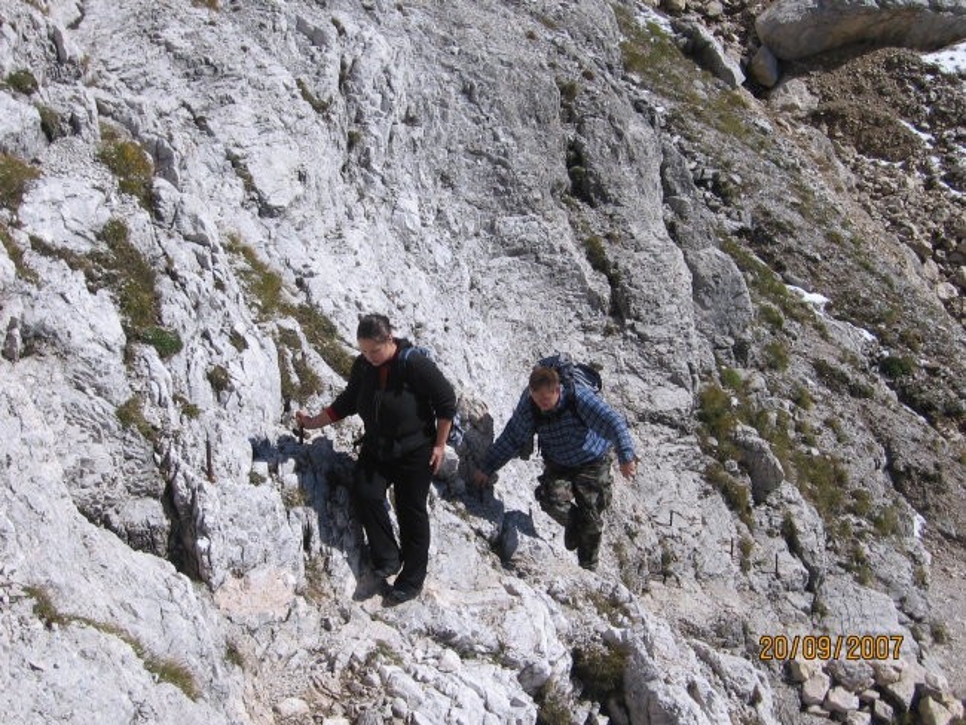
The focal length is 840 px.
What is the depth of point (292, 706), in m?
7.02
